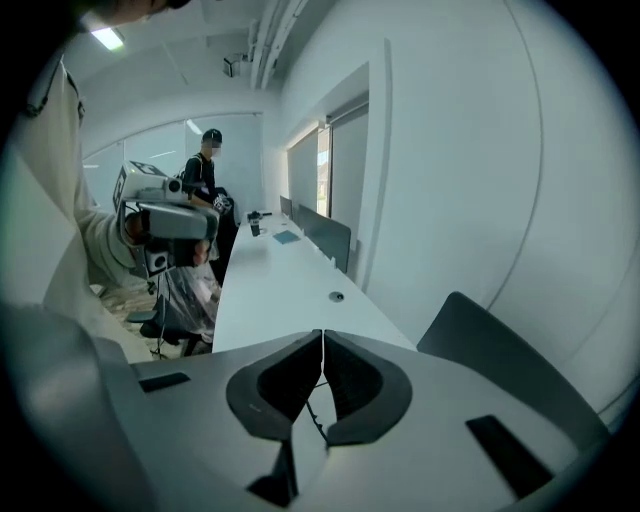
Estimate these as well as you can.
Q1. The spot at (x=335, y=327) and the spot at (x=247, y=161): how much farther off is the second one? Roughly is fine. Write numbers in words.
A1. One hundred fifty-four centimetres

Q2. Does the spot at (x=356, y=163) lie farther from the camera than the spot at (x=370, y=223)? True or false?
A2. True

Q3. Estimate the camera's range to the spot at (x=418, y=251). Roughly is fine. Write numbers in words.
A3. Forty-five centimetres

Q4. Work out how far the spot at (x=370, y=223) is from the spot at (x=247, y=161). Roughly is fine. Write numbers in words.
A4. Two hundred forty-three centimetres

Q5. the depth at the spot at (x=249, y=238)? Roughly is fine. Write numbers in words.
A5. One hundred nineteen centimetres

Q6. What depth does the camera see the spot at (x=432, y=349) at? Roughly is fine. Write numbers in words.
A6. Thirty-two centimetres

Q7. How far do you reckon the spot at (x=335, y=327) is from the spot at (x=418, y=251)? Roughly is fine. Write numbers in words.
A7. Thirty-eight centimetres

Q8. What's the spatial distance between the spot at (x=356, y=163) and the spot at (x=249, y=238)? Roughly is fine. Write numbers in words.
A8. One hundred one centimetres

